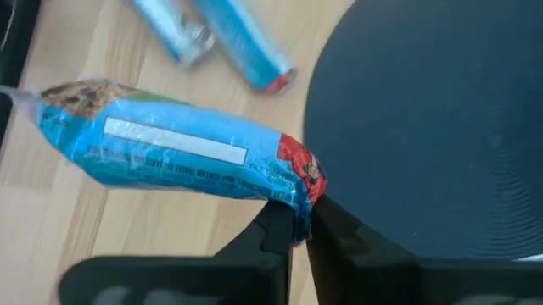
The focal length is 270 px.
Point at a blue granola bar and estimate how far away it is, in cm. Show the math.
Position in the image: (179, 152)
Edge pixels: (145, 188), (174, 100)
Size in pixels = sqrt((174 - 145)^2 + (188 - 100)^2) = 93 px
Real size: about 3.1 cm
Depth = focal length * real size / size in pixels = 270 * 3.1 / 93 = 9.0 cm
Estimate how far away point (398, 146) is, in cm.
25.9
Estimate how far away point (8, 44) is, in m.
0.218
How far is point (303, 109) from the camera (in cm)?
25.1
